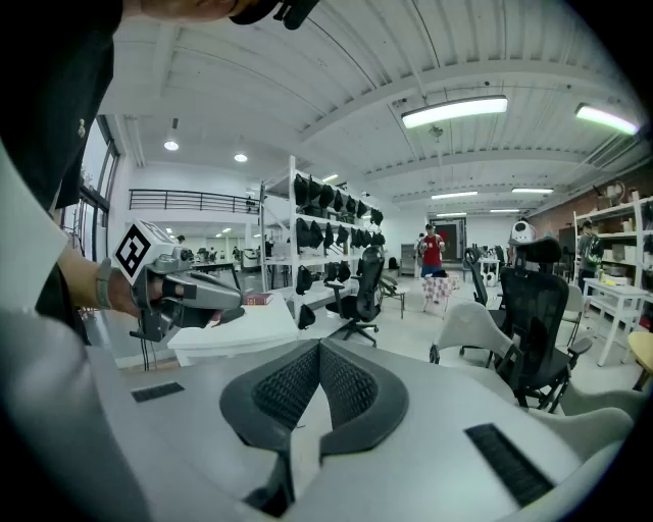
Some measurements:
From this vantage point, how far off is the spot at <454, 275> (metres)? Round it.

1.99 m

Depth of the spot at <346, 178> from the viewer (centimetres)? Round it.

321 cm

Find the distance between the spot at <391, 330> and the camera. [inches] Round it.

77 in

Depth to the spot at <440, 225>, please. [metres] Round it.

4.76 m

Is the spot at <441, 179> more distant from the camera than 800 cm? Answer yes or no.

no

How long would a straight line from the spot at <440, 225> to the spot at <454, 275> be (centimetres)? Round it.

384 cm

